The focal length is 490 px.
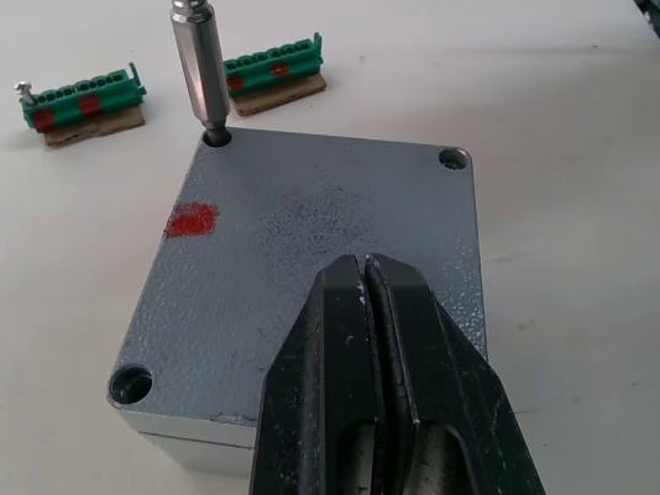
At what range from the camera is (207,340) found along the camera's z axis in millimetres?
94

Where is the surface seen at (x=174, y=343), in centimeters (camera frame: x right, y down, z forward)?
(-3.0, 1.9, 9.3)

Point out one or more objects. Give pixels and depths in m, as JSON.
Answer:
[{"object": "lid", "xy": [328, 247], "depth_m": 0.107}]

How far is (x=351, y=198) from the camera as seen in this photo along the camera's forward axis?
114 millimetres

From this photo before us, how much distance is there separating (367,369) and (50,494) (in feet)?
0.352

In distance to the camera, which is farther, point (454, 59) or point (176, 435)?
point (454, 59)

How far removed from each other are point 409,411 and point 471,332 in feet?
0.121

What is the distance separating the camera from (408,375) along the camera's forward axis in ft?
0.205

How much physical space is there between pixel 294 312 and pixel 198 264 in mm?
24

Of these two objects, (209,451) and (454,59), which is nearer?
(209,451)

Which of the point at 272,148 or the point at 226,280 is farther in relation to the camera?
the point at 272,148

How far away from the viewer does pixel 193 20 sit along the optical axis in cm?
9.8

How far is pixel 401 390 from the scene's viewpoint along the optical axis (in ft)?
0.203

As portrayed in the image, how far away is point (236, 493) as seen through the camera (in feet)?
0.412

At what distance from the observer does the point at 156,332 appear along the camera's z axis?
0.310 ft

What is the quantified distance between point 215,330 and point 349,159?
5.4cm

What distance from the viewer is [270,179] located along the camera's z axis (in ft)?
0.383

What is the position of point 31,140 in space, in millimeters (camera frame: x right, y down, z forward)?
(-126, -45, 198)
